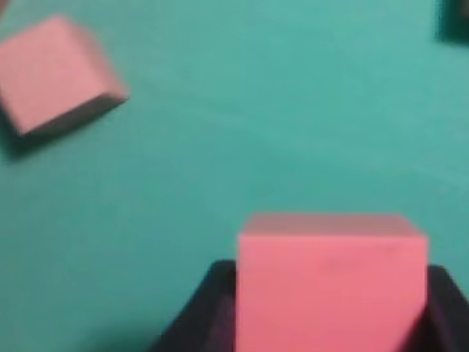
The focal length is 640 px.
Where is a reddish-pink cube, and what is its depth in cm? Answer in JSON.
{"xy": [330, 316], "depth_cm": 10.0}
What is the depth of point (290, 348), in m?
0.099
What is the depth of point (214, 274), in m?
0.111
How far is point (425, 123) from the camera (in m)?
0.242
